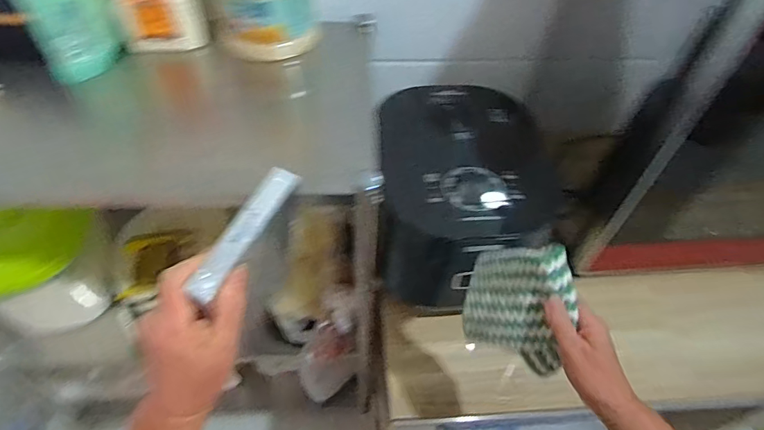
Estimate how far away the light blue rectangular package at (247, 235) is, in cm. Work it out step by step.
Edge pixels: (289, 170), (192, 299)
Actual span ≈ 11.9 cm
Span in pixels = √((289 − 192)² + (299 − 170)²) = 161 px
Focal length ≈ 460 px
Depth = focal length × actual span / span in pixels = 460 × 11.9 / 161 = 34.0 cm
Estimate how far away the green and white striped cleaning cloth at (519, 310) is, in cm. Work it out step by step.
Edge pixels: (544, 245), (544, 376)
Actual span ≈ 13.5 cm
Span in pixels = 376 − 245 = 131 px
Depth = focal length × actual span / span in pixels = 460 × 13.5 / 131 = 47.4 cm
